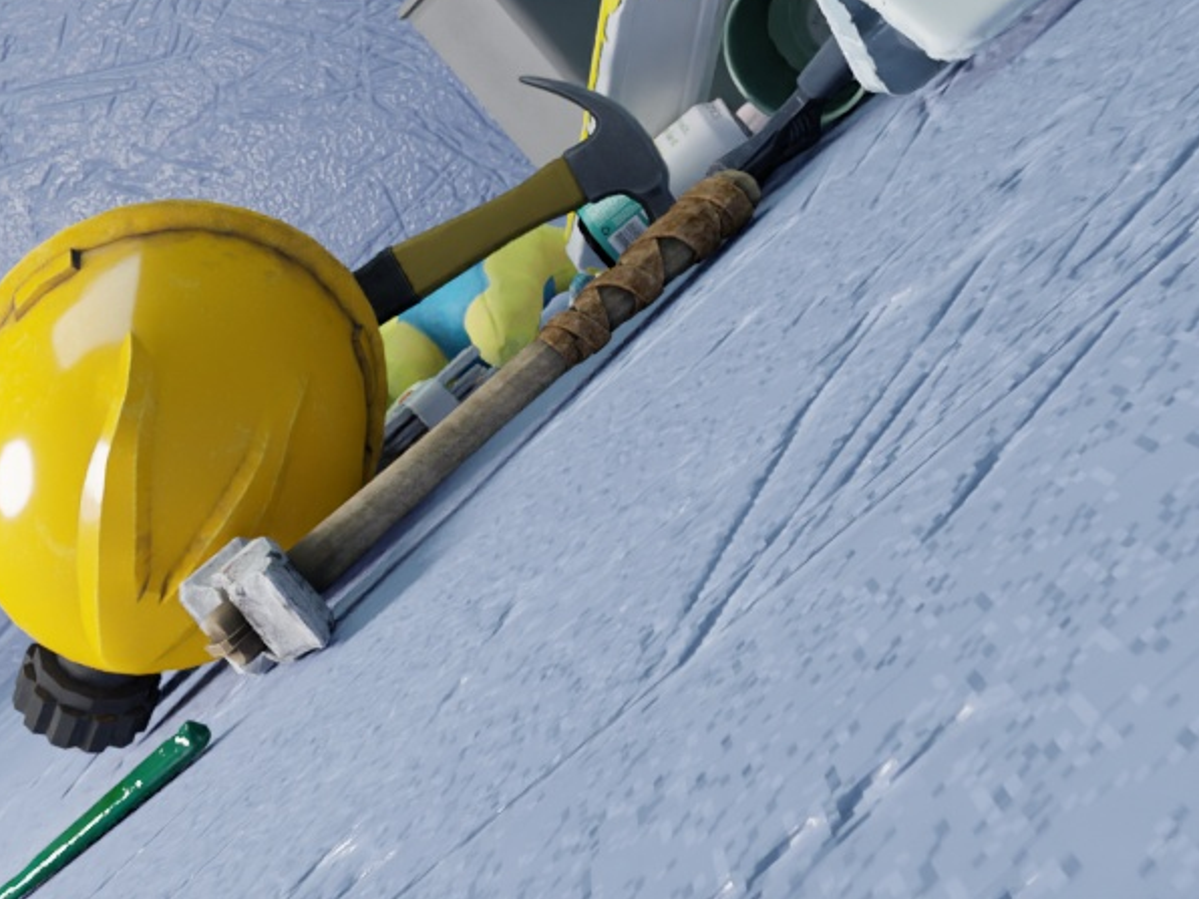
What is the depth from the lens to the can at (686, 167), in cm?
97.3
